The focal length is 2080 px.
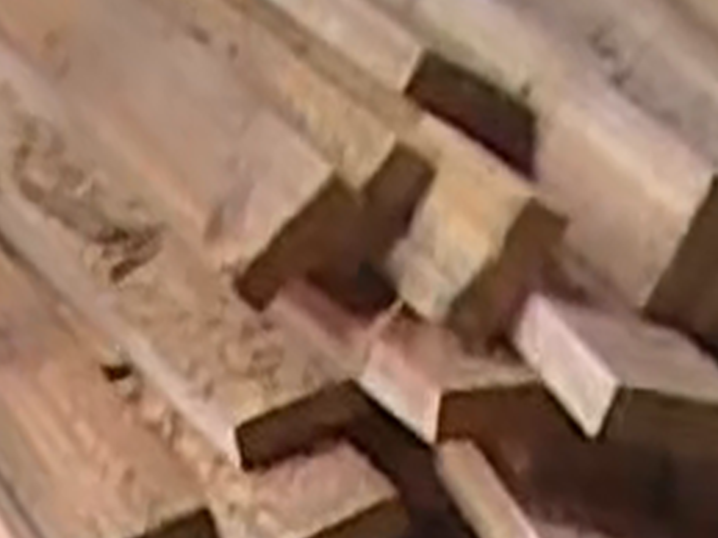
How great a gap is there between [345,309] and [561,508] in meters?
0.098

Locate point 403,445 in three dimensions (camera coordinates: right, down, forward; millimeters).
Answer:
(15, 58, 688)

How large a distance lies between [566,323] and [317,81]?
6.71 inches

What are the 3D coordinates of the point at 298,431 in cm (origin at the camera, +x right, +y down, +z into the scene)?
(-2.0, 5.4, 69.3)

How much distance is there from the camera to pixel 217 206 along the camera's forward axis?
717 mm

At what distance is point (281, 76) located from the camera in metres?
0.791

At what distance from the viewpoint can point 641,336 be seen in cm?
66.2

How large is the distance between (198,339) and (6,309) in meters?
0.105

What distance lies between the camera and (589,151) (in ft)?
2.383

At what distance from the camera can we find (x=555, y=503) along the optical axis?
2.276ft

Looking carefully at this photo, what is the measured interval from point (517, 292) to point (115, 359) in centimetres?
17.2

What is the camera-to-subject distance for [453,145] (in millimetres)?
722

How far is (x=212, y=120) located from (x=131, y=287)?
0.236 ft

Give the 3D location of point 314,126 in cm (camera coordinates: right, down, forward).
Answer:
(-1.6, -5.1, 74.8)

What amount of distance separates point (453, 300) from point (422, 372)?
0.99 inches

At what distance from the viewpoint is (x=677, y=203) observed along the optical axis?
68.8 centimetres

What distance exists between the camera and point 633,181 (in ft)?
2.326

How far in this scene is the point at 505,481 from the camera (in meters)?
0.684
